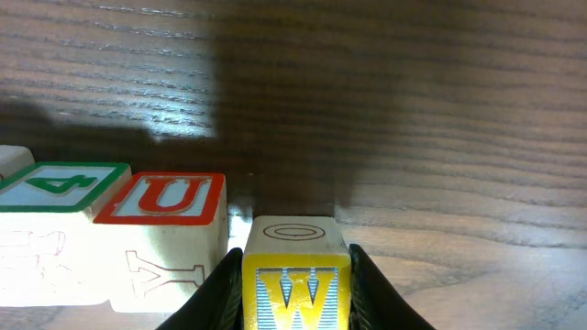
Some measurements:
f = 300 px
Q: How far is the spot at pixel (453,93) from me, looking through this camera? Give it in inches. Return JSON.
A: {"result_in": 3.7}
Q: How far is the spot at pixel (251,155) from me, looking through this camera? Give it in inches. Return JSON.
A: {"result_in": 3.9}
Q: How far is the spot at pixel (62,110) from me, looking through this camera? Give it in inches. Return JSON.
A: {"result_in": 3.5}
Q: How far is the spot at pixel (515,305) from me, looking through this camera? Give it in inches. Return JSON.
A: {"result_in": 5.5}
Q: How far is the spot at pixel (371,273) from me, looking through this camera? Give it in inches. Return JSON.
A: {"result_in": 2.9}
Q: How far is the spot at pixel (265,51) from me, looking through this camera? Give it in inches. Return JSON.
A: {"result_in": 3.4}
